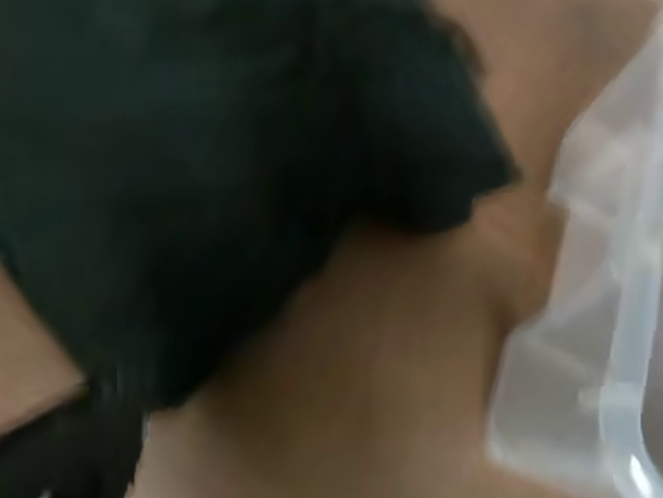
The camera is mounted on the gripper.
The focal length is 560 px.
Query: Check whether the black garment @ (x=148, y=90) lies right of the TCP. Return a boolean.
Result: false
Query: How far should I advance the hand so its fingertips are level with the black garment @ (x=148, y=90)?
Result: 178 millimetres
